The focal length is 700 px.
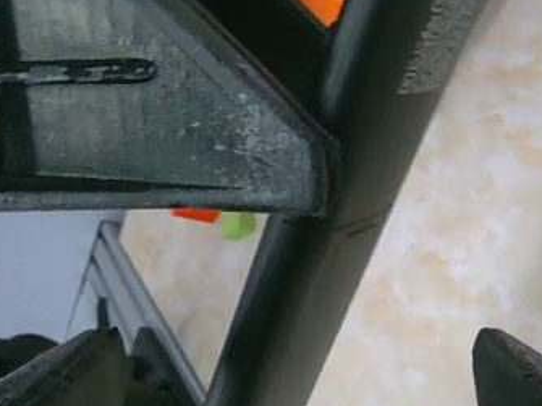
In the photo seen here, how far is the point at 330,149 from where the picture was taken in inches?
4.52

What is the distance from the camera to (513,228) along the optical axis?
290 mm

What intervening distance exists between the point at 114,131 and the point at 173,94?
0.047 feet

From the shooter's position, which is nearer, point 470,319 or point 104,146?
point 104,146

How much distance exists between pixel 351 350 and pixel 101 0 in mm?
281

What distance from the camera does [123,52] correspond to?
122 millimetres

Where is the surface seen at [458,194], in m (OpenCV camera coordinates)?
(0.088, -0.004, 0.324)

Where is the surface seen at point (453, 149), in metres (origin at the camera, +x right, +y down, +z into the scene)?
(0.088, -0.025, 0.333)

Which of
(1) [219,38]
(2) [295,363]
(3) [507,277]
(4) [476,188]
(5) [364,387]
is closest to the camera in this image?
(1) [219,38]

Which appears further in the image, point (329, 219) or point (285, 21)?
point (285, 21)

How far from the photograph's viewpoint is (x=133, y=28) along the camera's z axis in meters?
0.120

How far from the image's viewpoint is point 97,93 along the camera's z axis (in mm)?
126

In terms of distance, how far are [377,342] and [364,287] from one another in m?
0.033

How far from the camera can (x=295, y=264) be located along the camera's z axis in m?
0.125

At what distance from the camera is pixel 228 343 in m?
0.138

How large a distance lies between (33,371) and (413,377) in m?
0.241

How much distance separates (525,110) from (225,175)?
0.718 feet

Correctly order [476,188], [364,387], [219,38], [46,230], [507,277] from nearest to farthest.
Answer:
[219,38] < [507,277] < [476,188] < [364,387] < [46,230]

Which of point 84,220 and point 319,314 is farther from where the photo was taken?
point 84,220

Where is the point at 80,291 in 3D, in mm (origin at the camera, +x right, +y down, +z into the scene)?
(-214, 101, 800)

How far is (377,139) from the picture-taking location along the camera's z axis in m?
0.117

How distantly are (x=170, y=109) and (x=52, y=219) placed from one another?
2.237ft

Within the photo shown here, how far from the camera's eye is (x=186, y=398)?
1.675 ft
